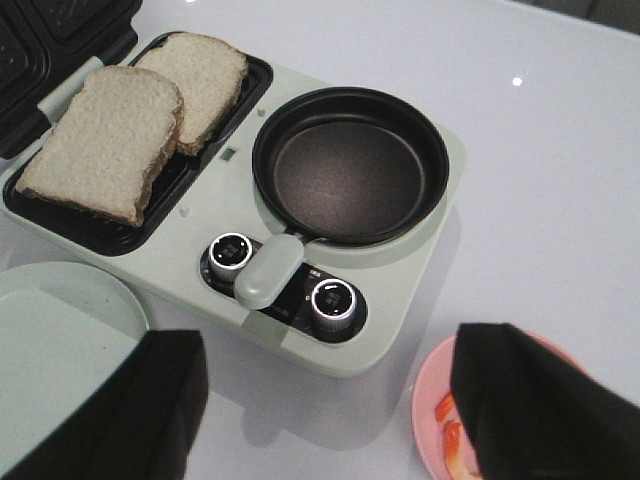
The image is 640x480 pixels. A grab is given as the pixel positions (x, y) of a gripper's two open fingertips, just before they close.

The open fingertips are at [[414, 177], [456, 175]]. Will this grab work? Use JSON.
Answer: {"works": true}

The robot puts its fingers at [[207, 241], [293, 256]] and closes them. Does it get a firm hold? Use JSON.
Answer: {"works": false, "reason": "finger_hits_object"}

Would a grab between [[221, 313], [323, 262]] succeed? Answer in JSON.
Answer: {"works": true}

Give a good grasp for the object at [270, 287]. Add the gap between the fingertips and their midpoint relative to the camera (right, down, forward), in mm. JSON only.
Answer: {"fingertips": [[220, 313], [313, 248]], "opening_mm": 83, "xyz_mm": [-35, 37, 356]}

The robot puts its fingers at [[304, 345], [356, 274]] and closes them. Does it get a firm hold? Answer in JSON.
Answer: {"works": true}

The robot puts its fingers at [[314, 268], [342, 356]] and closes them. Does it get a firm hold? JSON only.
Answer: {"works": false, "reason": "blocked"}

